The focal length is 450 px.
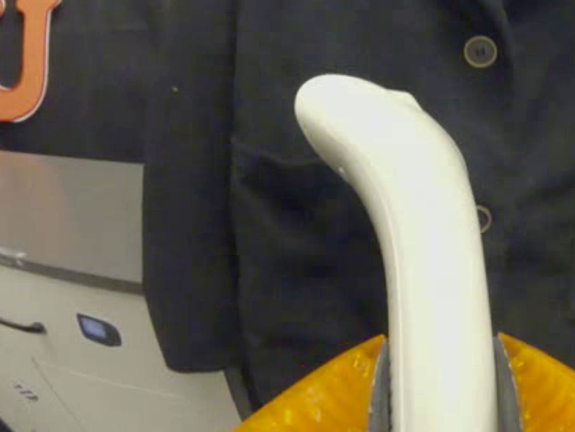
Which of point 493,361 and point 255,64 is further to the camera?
point 255,64

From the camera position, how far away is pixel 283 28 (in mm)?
267

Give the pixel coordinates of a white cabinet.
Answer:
(20,308)

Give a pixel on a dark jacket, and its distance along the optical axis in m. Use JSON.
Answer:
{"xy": [382, 71], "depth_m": 0.266}

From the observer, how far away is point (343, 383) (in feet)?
0.392

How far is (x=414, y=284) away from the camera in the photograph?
122 mm

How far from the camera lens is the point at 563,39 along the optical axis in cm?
24.2

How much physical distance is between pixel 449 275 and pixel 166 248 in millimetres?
246

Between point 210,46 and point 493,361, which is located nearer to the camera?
point 493,361

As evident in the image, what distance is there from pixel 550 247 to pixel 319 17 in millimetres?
247

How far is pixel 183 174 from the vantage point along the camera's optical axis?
1.015ft

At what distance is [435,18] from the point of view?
251mm

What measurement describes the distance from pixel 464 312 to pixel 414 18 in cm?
22.8

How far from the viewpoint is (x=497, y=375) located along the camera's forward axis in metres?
0.107

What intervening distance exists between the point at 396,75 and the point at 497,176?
10.1 centimetres

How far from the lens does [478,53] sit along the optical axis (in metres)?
0.250

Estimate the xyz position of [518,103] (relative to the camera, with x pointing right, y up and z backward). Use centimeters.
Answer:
(15.1, 8.5, -26.0)

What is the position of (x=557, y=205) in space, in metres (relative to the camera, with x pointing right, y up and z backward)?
(0.187, 0.005, -0.274)

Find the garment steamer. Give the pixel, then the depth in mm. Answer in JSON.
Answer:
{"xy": [416, 280], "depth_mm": 122}

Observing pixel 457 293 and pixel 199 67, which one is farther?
pixel 199 67
